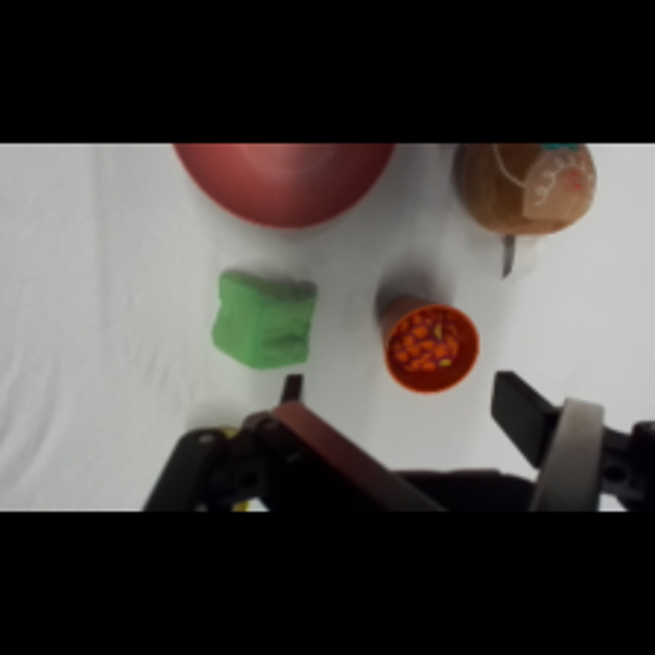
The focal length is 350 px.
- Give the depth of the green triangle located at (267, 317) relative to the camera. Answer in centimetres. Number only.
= 32.2
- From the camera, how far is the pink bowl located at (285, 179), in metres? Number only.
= 0.317
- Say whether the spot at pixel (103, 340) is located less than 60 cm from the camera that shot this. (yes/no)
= Yes.
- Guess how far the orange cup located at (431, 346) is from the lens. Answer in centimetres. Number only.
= 31.0
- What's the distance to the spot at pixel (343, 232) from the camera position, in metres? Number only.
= 0.347
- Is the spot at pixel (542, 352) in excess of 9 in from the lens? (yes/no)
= Yes.
